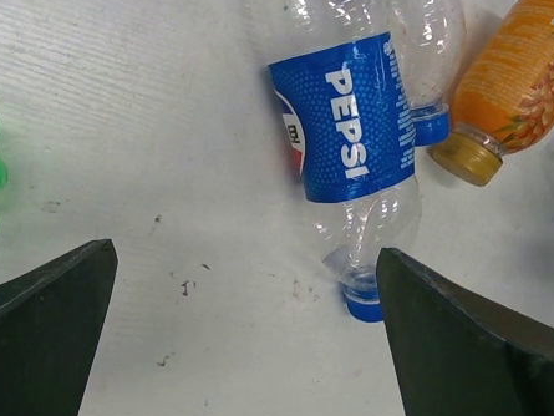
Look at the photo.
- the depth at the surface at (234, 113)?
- Maybe 26.8 cm.
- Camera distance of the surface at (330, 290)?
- Its depth is about 31.5 cm.
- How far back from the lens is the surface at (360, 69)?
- Around 23.3 cm.
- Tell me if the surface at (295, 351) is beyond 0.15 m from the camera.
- yep
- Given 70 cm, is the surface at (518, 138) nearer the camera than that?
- yep
